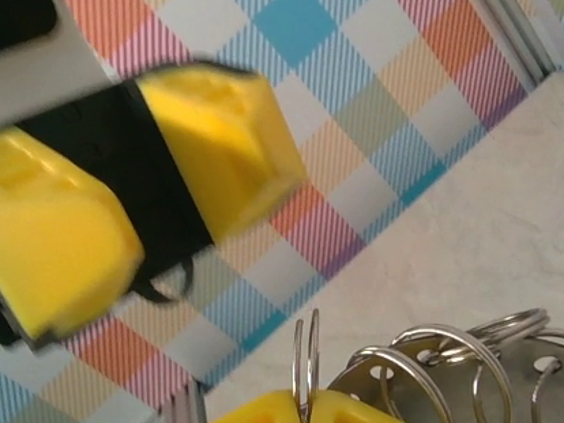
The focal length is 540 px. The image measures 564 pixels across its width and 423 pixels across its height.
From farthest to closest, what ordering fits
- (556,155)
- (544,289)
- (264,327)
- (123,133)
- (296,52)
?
(264,327), (296,52), (556,155), (544,289), (123,133)

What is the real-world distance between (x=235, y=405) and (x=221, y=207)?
24.77 inches

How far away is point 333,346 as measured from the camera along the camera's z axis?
671mm

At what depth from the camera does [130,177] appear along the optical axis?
0.18 m

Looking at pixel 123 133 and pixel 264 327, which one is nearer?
pixel 123 133

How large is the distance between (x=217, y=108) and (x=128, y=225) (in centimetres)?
4.3

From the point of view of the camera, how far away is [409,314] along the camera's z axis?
2.014ft

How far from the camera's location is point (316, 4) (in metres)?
0.73

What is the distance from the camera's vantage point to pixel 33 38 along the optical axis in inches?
6.70

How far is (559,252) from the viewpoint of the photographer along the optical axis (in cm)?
52.8

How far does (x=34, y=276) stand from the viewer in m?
0.11

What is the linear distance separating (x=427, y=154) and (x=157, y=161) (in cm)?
70.5

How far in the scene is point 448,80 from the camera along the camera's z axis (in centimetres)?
80.4

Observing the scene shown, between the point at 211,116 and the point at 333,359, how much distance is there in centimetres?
56.2

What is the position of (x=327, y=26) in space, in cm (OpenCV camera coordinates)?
(6.3, -25.5, 73.8)

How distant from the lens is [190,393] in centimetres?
83.2

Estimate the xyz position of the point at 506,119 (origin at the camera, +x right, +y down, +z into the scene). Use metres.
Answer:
(0.325, -0.134, 0.766)

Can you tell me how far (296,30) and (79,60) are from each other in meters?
0.59

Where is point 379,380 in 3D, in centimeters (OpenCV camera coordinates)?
(1.8, 3.1, 9.8)

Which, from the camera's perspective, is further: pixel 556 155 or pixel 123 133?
pixel 556 155

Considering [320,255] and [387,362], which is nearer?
[387,362]

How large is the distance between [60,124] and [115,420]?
0.79m

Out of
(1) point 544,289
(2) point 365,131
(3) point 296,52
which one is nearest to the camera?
(1) point 544,289
